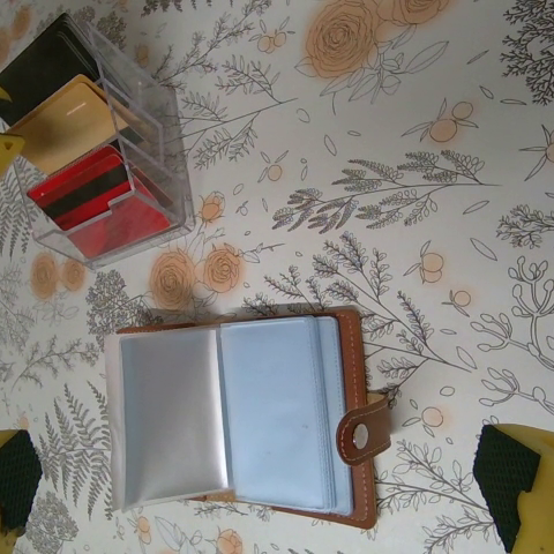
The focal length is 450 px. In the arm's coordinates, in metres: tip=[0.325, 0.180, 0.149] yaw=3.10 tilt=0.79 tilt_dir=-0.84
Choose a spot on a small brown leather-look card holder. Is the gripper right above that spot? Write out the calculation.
Small brown leather-look card holder: pixel (362, 429)
Going straight down, the gripper lands at: (426, 375)
Offset right in the picture ≈ -0.016 m
Offset up in the picture ≈ -0.018 m
Picture right, in the arm's axes = (cos(yaw), sin(yaw)) = (cos(3.10), sin(3.10)) = (-0.999, 0.042)
Picture up, in the arm's axes = (-sin(yaw), cos(yaw)) = (-0.042, -0.999)
Move = offset right · picture right + offset up · picture up = -0.016 · (-0.999, 0.042) + (-0.018) · (-0.042, -0.999) = (0.017, 0.017) m
New position = tip + move = (0.325, 0.180) + (0.017, 0.017) = (0.342, 0.197) m
Distance to move = √(0.017² + 0.017²) = 0.024 m
Lined up (within 0.02 m)? 0.024 ≥ 0.02, so no
